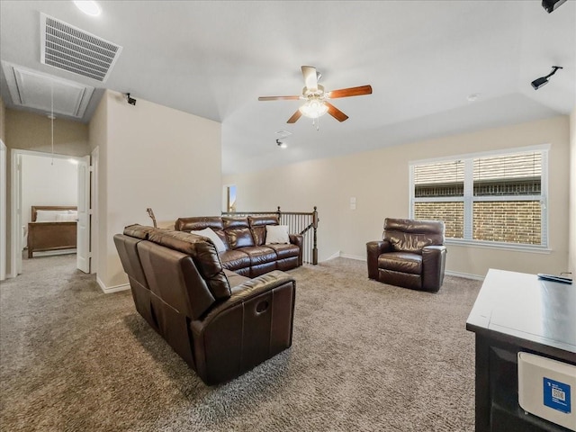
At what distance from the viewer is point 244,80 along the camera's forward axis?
123 inches

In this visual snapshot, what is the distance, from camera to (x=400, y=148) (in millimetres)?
4914

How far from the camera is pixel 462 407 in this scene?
1.39 m

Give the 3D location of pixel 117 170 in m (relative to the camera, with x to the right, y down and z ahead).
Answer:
(-2.38, -0.63, 3.31)

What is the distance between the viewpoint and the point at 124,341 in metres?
2.06

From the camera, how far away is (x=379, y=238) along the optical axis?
5.23 meters

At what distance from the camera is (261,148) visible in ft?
20.4

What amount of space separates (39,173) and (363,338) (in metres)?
8.92

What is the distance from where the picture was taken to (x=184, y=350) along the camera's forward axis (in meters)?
1.63

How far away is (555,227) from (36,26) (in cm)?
655

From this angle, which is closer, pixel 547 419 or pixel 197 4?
pixel 547 419

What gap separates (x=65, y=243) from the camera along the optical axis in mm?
5840

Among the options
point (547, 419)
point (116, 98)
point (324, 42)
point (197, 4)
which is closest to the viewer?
point (547, 419)

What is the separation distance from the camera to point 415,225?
4094 millimetres

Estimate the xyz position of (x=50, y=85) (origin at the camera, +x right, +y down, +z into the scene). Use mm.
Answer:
(-3140, -1734, 3143)

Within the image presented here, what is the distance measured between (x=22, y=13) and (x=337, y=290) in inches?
171

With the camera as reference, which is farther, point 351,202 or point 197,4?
point 351,202

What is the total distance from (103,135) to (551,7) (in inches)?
190

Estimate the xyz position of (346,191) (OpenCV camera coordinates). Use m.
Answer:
(1.43, -0.60, 5.77)

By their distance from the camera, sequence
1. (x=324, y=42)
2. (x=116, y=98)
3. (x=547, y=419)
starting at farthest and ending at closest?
(x=116, y=98)
(x=324, y=42)
(x=547, y=419)

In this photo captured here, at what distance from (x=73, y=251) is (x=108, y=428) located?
6.65 meters

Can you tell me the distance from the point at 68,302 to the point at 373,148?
5.77 metres

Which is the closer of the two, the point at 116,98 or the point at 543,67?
the point at 543,67
